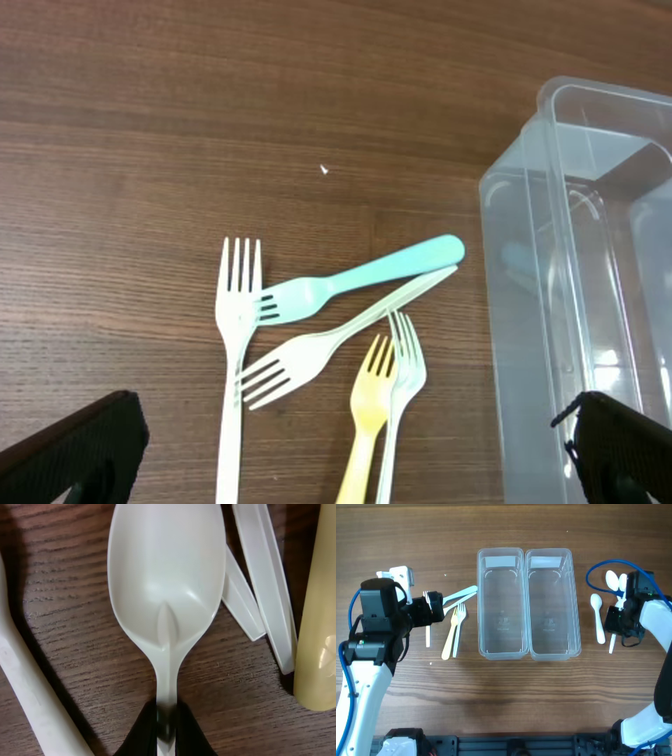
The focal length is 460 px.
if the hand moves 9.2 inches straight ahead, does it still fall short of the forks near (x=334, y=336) no
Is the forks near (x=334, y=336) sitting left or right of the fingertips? left
